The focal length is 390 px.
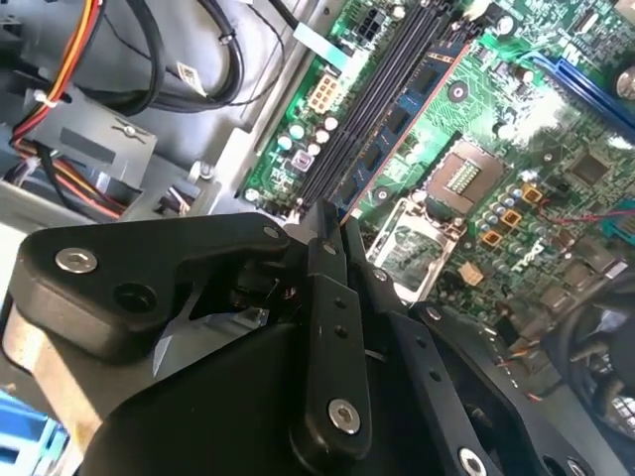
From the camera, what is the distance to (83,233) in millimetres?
76

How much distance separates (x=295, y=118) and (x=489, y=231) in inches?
5.89

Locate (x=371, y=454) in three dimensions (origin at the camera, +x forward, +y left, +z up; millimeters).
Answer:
(64, -9, -36)

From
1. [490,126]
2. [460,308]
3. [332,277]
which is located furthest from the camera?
[460,308]

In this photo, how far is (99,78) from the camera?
0.23m

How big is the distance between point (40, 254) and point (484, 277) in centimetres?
28.0

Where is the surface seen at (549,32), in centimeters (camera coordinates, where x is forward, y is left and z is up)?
(21.1, -12.6, 11.2)

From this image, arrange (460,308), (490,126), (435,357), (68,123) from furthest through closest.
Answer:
(460,308) > (490,126) > (68,123) > (435,357)

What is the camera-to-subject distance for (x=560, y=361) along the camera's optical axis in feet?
0.78

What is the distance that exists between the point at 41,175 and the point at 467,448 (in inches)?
9.01

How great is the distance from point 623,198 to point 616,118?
0.06 m

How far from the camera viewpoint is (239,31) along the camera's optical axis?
0.22 metres

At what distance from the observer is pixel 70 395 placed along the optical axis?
0.06 meters

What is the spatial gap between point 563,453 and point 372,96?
7.42 inches

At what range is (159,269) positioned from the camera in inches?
3.04

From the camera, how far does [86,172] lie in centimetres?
24.0

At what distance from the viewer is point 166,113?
24.2 centimetres

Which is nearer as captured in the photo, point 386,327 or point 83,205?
point 386,327

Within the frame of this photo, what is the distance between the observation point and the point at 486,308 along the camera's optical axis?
30.8cm

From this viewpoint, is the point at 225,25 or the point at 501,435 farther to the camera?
the point at 225,25

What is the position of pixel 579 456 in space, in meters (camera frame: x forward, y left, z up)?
(0.080, -0.054, -0.045)

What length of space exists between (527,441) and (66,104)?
21.9 cm

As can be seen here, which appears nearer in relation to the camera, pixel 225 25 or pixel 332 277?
pixel 332 277
